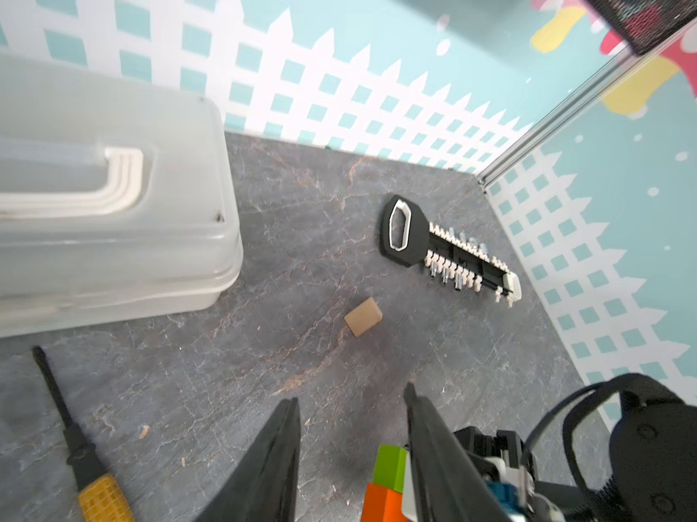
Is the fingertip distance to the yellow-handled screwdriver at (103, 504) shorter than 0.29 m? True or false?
true
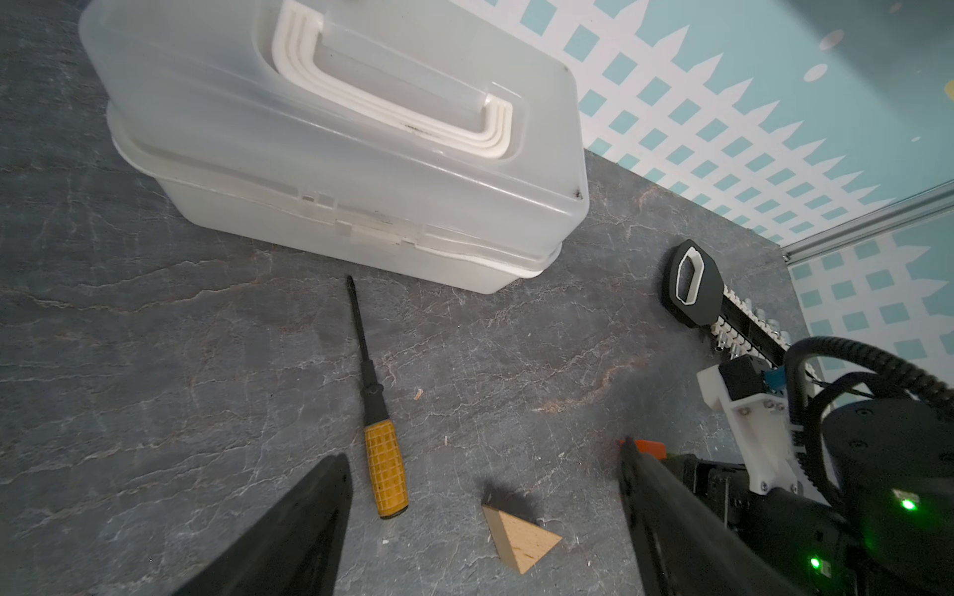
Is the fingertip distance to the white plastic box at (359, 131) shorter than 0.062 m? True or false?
false
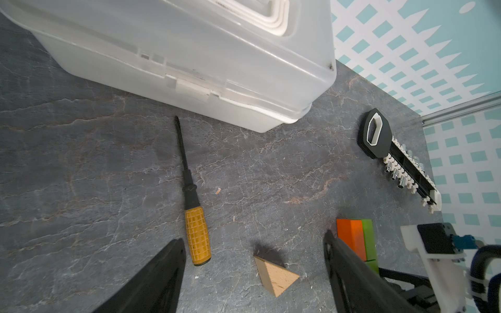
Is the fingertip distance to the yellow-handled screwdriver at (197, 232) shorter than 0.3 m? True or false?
true
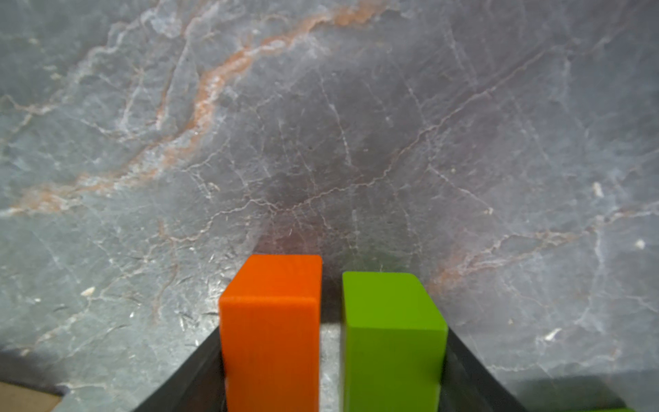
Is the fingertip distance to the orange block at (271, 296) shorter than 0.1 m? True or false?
true
